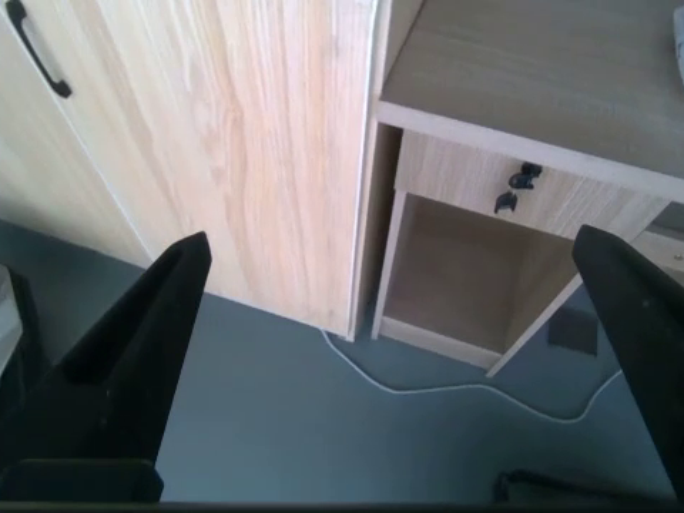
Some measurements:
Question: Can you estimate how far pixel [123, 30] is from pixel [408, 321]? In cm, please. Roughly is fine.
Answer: Approx. 72 cm

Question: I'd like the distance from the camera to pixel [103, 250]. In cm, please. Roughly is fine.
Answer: Approx. 104 cm

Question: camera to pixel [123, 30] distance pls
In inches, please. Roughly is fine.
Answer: Approx. 20 in

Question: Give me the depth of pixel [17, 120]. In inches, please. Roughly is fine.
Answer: Approx. 29 in

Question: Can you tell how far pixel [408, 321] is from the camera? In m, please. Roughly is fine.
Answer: Approx. 0.99 m

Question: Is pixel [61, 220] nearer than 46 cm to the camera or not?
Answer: Nope

